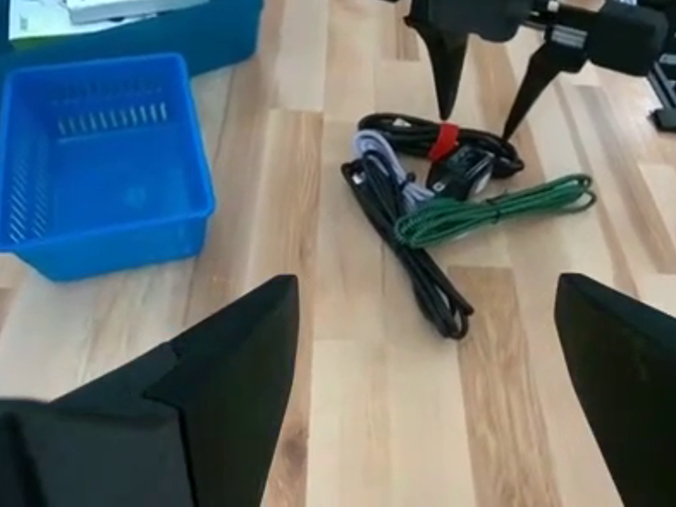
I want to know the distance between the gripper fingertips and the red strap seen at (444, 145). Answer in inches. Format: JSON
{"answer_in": 12.8}
